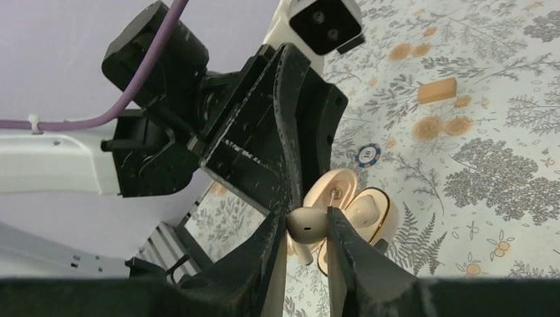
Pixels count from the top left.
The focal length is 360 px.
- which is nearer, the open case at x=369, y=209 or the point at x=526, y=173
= open case at x=369, y=209
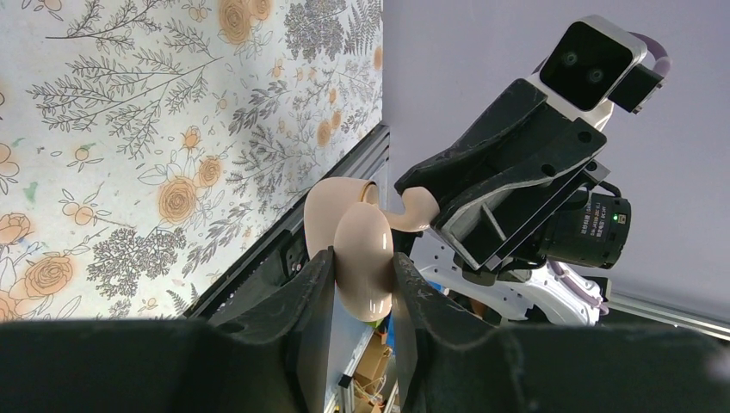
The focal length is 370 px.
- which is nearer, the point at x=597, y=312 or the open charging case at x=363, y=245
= open charging case at x=363, y=245
